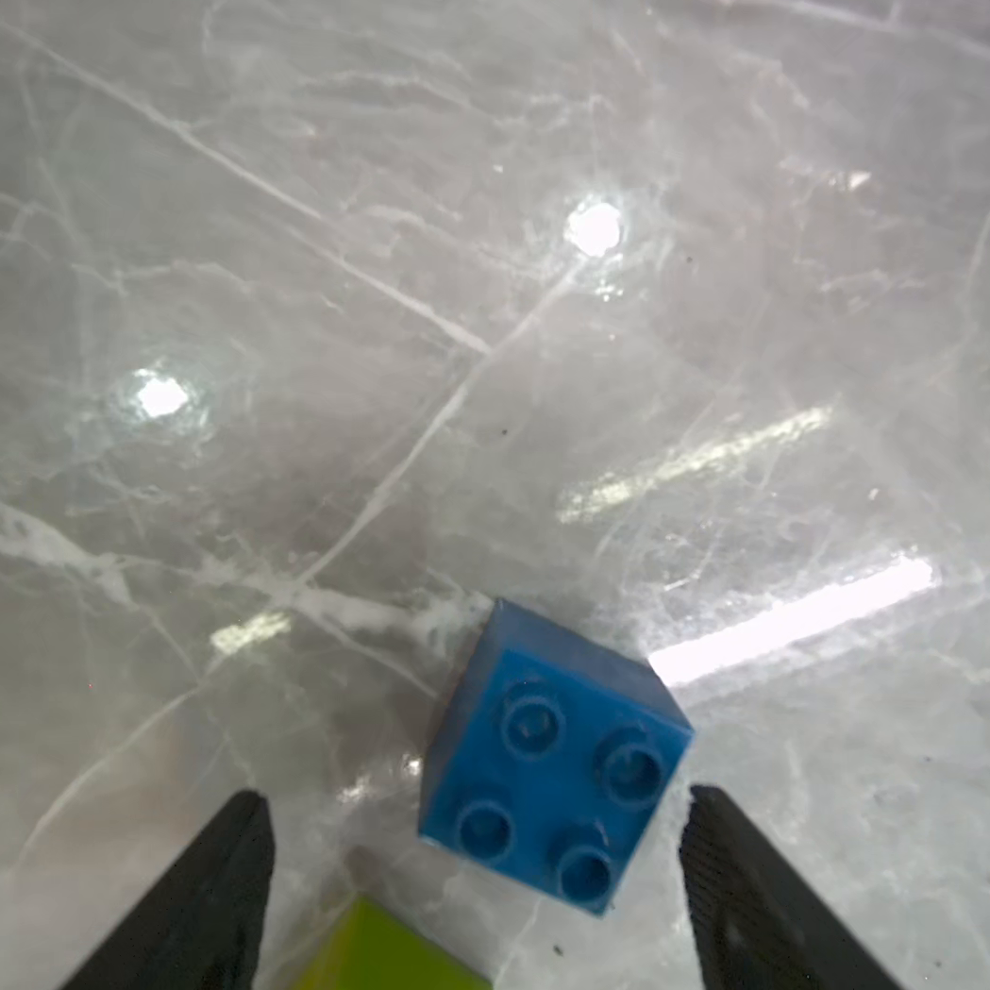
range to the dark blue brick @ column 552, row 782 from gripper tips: 12 mm
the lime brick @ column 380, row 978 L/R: Left
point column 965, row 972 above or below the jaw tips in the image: Below
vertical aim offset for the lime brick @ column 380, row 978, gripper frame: Down 31 mm
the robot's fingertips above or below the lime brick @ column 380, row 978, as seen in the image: Above
